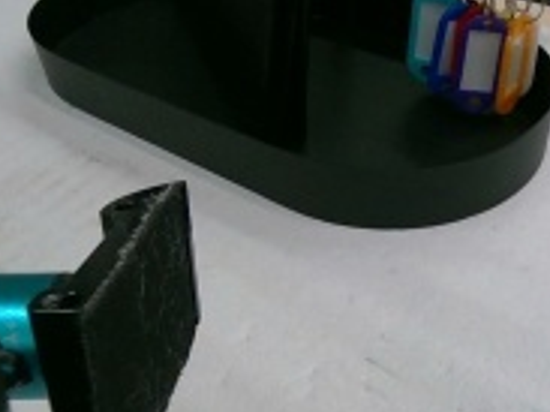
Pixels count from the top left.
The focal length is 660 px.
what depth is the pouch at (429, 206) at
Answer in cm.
The camera can't see the pouch from here.
How far does the camera sit from the tray at (389, 196), in cm?
Maybe 25.1 cm.
